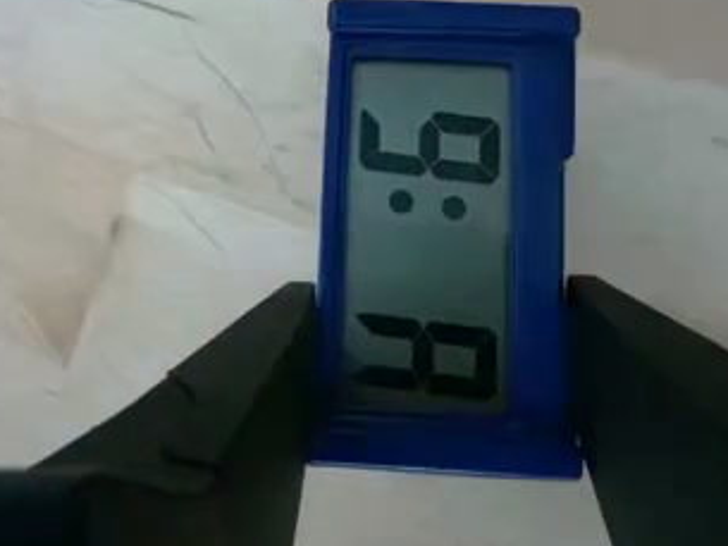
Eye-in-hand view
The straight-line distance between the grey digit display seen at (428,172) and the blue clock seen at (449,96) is 1.0 cm.
